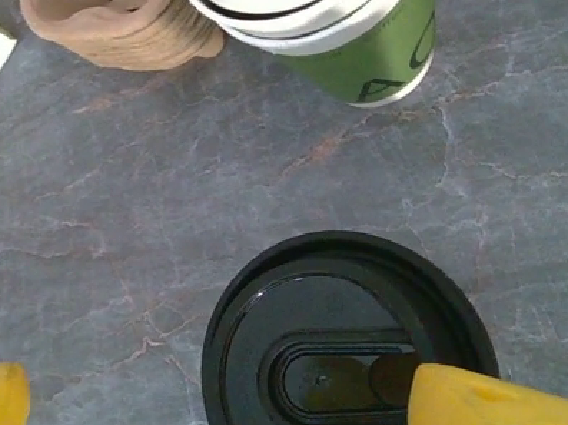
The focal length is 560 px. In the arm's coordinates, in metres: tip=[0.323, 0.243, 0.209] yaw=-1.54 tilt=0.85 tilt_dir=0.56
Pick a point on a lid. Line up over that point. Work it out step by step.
Lid: pixel (322, 329)
Spot straight below the gripper: (347, 366)
Offset right in the image ≈ -0.007 m
Offset up in the image ≈ 0.010 m
Image right, in the arm's axes = (cos(yaw), sin(yaw)) = (cos(-1.54), sin(-1.54)) = (0.031, -1.000)
Image up, in the arm's axes = (-sin(yaw), cos(yaw)) = (1.000, 0.031)
Move = offset right × image right + offset up × image up = -0.007 × (0.031, -1.000) + 0.010 × (1.000, 0.031) = (0.010, 0.007) m
New position = tip + move = (0.323, 0.243) + (0.010, 0.007) = (0.333, 0.250) m
Length of the move = √(0.010² + 0.007²) = 0.012 m
Lined up before the move (within 0.02 m)? 0.012 < 0.02, so yes
